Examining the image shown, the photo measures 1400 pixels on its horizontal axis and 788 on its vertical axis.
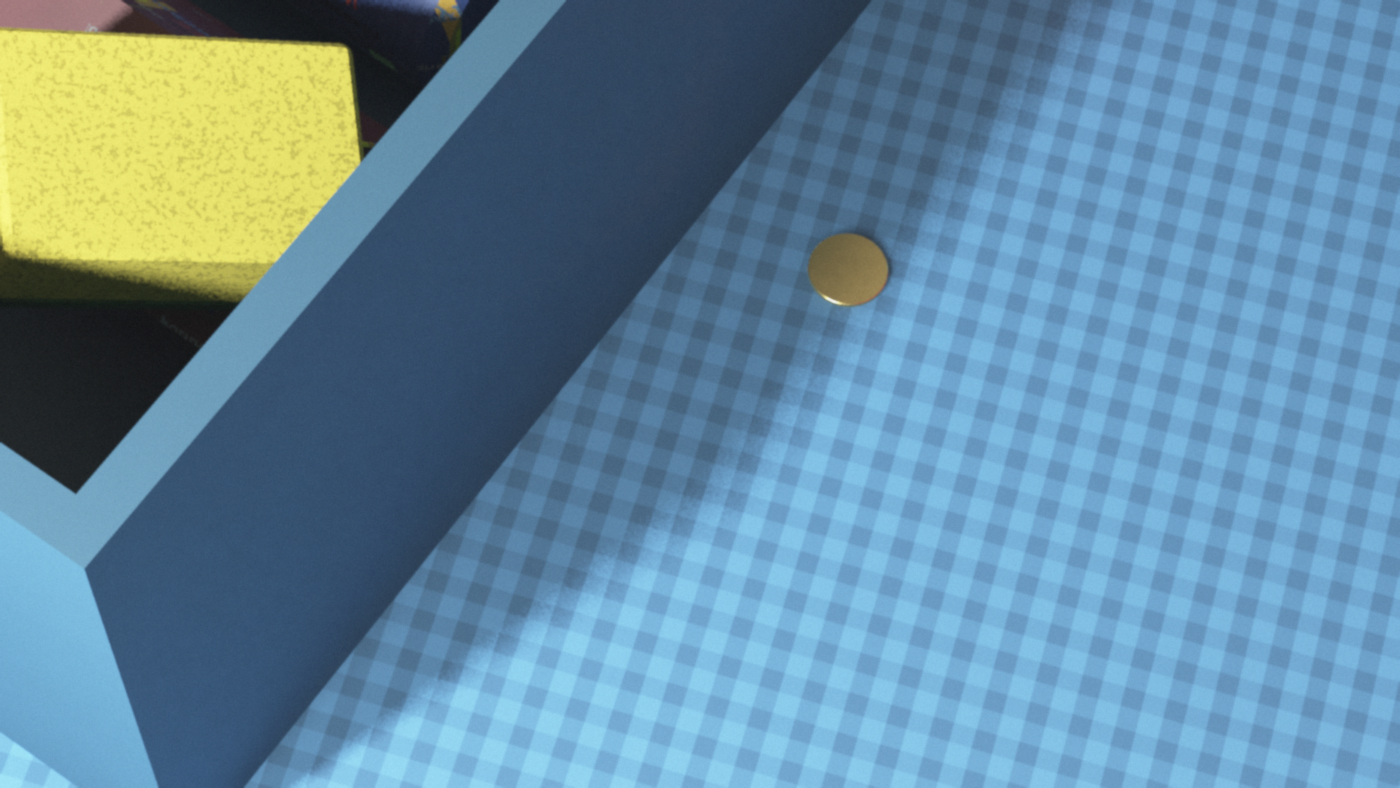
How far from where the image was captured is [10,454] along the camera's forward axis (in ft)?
2.43

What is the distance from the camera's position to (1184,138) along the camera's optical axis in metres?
1.04

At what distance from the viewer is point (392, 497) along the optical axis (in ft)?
2.97

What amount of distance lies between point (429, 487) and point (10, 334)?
0.498ft

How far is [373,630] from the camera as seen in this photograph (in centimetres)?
96.0

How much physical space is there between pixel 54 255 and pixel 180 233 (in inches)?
1.35

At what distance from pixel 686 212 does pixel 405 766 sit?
7.55 inches

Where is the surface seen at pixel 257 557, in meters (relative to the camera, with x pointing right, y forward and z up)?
(-0.112, 0.832, -0.041)

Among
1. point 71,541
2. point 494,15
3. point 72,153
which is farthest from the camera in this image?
point 72,153

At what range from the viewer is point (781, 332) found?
1.01 meters

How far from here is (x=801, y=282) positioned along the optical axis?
101.5 cm

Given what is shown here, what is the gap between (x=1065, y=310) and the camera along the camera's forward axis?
1014 millimetres

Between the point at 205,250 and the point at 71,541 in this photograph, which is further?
the point at 205,250

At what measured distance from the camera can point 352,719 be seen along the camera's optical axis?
94.9 centimetres

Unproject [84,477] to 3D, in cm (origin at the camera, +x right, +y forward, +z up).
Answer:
(-18.2, 97.4, -2.5)

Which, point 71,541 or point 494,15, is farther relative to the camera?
point 494,15

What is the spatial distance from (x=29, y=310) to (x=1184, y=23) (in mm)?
376
